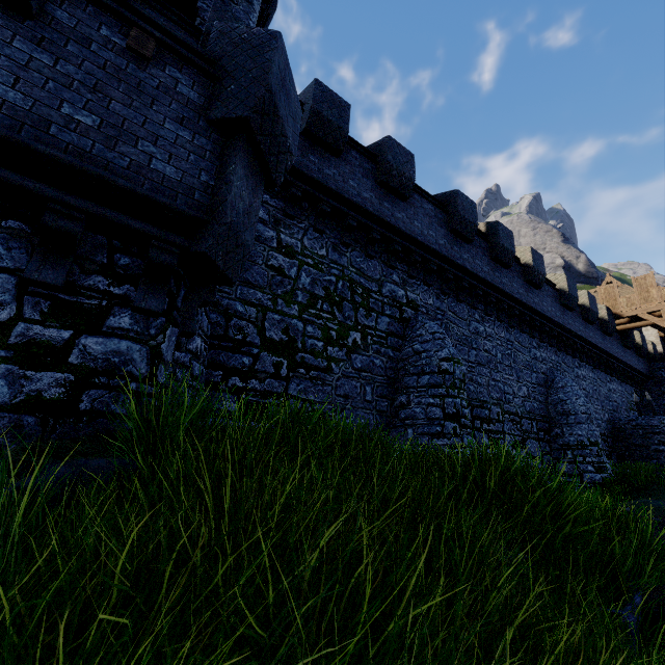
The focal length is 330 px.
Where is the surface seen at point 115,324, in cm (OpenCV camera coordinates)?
(-256, -9, 393)

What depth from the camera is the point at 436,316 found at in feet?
40.8

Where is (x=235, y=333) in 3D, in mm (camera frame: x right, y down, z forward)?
(-2248, 12, 7695)

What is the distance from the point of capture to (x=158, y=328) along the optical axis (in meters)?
4.30

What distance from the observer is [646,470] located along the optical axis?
573 inches

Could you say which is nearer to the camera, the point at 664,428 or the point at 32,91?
the point at 32,91

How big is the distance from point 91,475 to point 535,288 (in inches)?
758

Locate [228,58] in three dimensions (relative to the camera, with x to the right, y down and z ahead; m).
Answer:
(-1.59, -4.17, 5.06)

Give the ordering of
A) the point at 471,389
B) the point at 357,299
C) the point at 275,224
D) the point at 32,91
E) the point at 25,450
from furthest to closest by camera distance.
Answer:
the point at 471,389 > the point at 357,299 > the point at 275,224 > the point at 32,91 > the point at 25,450

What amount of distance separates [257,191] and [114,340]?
303 centimetres

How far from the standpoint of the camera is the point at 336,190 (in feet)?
32.6

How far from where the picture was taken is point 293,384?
326 inches

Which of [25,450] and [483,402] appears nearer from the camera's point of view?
[25,450]

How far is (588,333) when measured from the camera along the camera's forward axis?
66.7ft

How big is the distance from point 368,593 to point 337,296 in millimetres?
8592

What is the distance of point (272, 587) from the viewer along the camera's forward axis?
1578 mm

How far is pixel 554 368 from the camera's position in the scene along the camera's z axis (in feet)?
57.4

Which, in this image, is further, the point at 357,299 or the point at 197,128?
the point at 357,299

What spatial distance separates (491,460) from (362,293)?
7.04m

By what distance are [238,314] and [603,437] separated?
2224 cm

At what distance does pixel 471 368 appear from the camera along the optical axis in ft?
42.6

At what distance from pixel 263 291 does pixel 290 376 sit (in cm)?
224

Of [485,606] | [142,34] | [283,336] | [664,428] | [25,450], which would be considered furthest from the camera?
[664,428]
